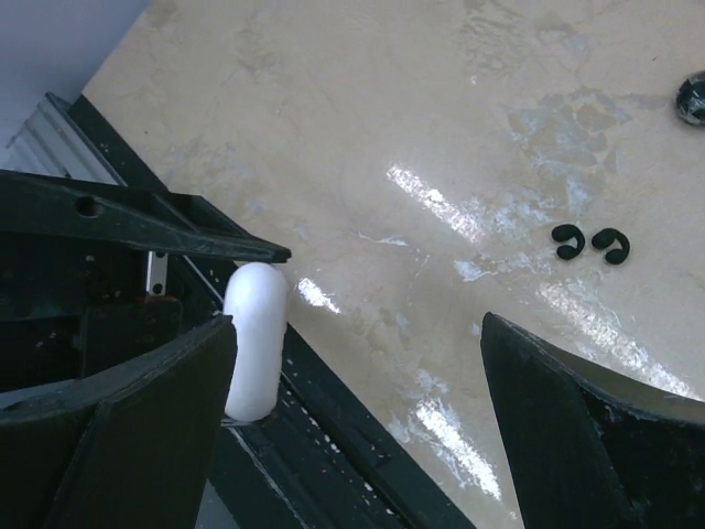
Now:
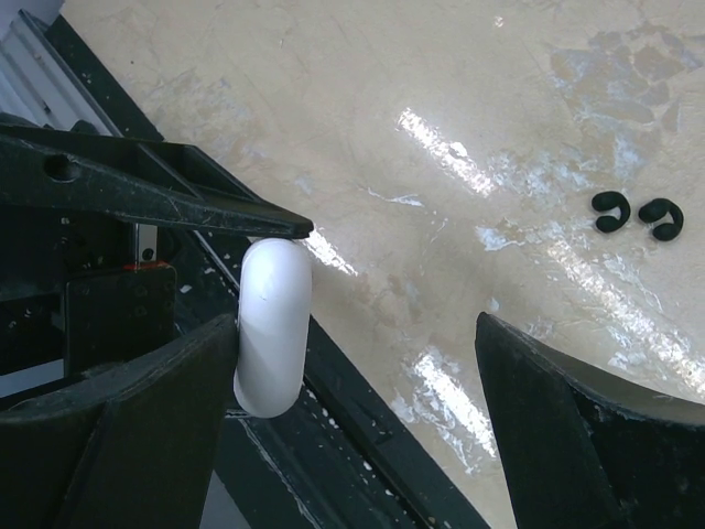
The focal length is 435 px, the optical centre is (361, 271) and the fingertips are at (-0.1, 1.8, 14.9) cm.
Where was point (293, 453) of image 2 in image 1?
[298, 480]
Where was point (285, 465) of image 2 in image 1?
[291, 492]
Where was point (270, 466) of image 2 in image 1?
[277, 494]
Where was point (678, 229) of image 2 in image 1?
[625, 254]
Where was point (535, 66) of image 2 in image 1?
[496, 123]
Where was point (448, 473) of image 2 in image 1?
[444, 489]
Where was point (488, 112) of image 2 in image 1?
[459, 163]
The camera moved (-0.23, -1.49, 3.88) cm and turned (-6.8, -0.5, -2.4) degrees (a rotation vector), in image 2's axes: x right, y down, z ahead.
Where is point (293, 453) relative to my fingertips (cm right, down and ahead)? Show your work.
In image 1: (298, 480)
Lens distortion: small
With the camera's turn undone = (298, 480) rotated by (6.8, 0.5, 2.4) degrees = (298, 417)
Disparity in y = 417 - 453 = -36 px
Pixels from centre = 417 - 271 = 146 px
Depth = (focal length * move down - pixels from centre * move ahead) / disparity = (435 * (-1.49) - 146 * 3.88) / (-36) = (-648.15 - 566.48) / (-36) = -1214.63 / (-36) = 33.7 cm
Right of the camera ≈ -5.3 cm
Down from the camera ≈ 14.2 cm
Offset = (right, down, depth) - fingertips = (-5.3, 14.2, 33.7) - (-0.1, 1.8, 14.9) = (-5.2, 12.4, 18.8) cm
Between the fingers? no
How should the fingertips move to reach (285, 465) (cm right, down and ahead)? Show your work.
In image 1: (291, 492)
Lens distortion: small
With the camera's turn undone = (291, 492) rotated by (6.8, 0.5, 2.4) degrees = (291, 427)
Disparity in y = 427 - 465 = -38 px
Pixels from centre = 427 - 271 = 156 px
Depth = (focal length * move down - pixels from centre * move ahead) / disparity = (435 * (-1.49) - 156 * 3.88) / (-38) = (-648.15 - 605.28) / (-38) = -1253.43 / (-38) = 33.0 cm
Right of the camera = (x - centre x) * depth / focal length = (285 - 361) * 33.0 / 435 = -5.8 cm
Down from the camera = (y - centre y) * depth / focal length = (465 - 271) * 33.0 / 435 = 14.7 cm
Offset = (right, down, depth) - fingertips = (-5.8, 14.7, 33.0) - (-0.1, 1.8, 14.9) = (-5.7, 12.9, 18.1) cm
Between the fingers? no
